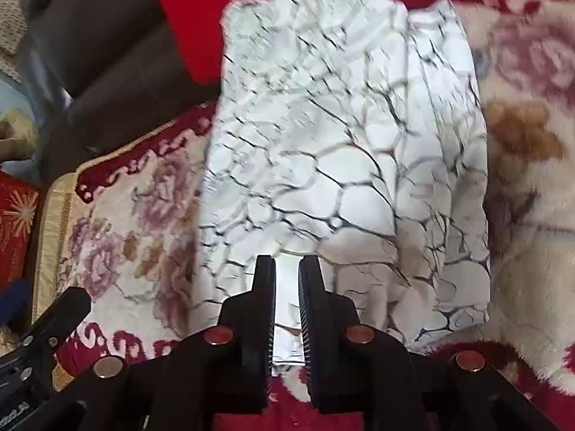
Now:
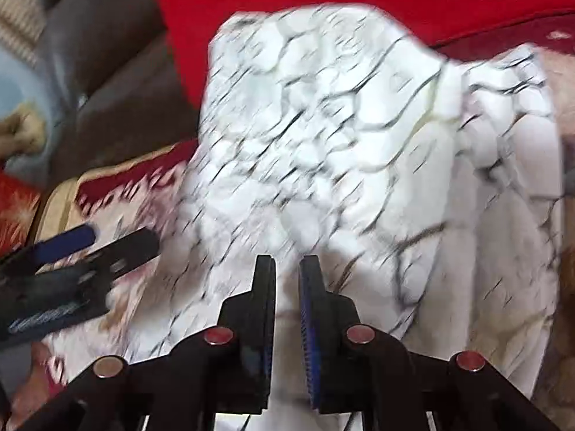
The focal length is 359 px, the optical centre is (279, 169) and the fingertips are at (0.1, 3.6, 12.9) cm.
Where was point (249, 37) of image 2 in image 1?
[253, 17]
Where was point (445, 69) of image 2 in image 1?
[410, 22]
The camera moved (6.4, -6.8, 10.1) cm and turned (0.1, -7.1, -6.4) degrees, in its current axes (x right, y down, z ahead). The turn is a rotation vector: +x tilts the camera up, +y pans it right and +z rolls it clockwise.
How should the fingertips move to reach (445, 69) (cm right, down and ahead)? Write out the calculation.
Same point in image 1: (410, 22)
Lens distortion: too large to triangulate
Estimated depth ~ 14.3 cm
Right of the camera ~ 7.4 cm
Down from the camera ~ -4.5 cm
Offset = (right, down, depth) - fingertips = (7.4, -4.5, 14.3) - (0.1, 3.6, 12.9) = (7.3, -8.1, 1.4) cm
Between the fingers? no
